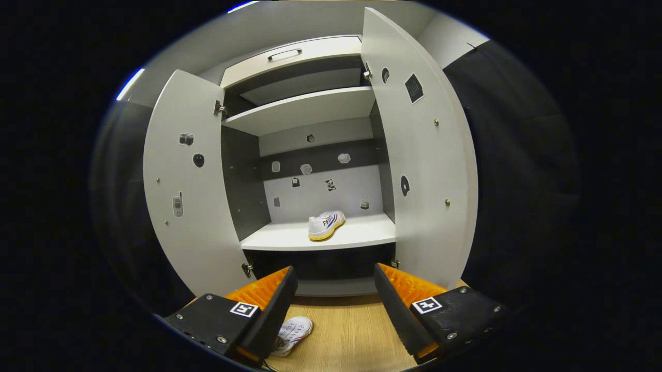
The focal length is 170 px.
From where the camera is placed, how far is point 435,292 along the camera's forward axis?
75mm

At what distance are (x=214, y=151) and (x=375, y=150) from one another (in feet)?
1.943

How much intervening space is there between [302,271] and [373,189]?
0.522 metres

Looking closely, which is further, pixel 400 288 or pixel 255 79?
pixel 255 79

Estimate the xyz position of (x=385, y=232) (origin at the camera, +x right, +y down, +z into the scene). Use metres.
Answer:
(0.152, 0.139, 0.445)

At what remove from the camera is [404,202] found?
312 millimetres

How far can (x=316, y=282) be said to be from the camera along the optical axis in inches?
22.83

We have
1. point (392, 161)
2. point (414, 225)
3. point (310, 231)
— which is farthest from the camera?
point (310, 231)

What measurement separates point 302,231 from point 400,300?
0.519 meters

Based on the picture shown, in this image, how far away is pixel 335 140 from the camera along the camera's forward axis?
67.5 cm

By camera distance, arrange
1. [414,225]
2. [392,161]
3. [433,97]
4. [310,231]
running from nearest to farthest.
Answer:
[433,97]
[414,225]
[392,161]
[310,231]

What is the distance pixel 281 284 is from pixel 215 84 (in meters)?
0.663

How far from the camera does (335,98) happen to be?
17.24 inches

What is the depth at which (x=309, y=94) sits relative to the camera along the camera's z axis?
40.6cm

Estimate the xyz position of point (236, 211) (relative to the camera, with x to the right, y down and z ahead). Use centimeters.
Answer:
(-33.2, 8.3, 50.5)

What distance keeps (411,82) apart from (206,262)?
0.607 meters

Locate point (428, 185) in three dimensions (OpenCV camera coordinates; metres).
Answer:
(0.131, -0.007, 0.199)

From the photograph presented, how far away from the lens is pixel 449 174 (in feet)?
0.469

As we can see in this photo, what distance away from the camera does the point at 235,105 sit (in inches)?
19.55

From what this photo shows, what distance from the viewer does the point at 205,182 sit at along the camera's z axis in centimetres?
36.7

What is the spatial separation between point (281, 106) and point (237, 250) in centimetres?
54.6

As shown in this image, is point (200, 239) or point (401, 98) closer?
point (401, 98)
